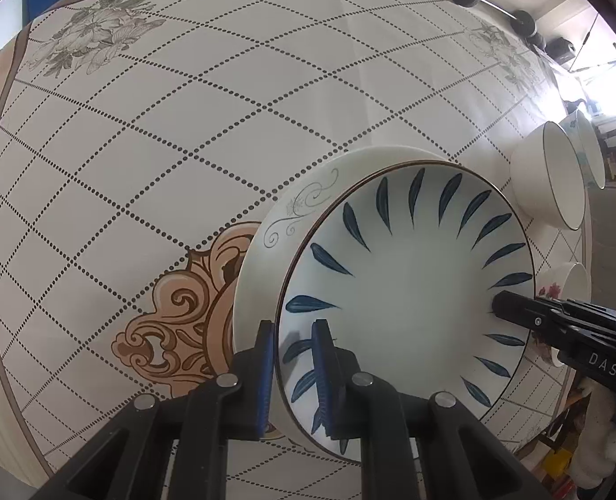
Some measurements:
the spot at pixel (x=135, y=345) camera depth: 16.0 centimeters
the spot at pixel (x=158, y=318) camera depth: 16.4 centimeters
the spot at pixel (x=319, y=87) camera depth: 18.3 centimeters
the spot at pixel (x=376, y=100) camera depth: 19.2 centimeters
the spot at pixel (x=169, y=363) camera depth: 16.4 centimeters
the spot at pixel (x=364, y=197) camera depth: 12.6 centimeters
